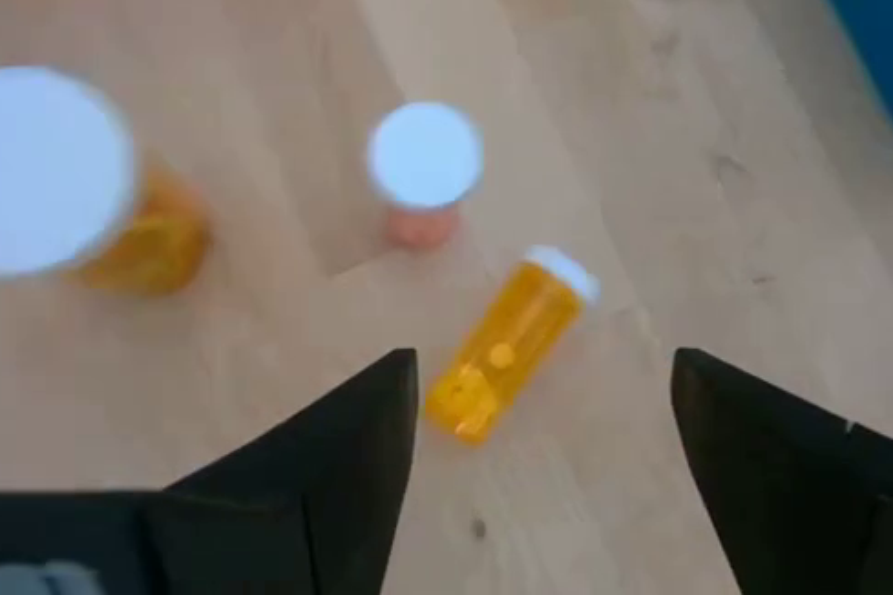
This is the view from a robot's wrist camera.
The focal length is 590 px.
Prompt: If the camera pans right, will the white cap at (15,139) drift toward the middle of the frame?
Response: no

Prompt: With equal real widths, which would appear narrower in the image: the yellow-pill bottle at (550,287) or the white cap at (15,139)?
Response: the yellow-pill bottle

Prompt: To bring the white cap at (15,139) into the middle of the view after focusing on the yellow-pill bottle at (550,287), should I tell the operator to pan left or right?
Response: left

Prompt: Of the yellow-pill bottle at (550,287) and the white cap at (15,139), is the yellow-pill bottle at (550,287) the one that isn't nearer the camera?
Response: yes

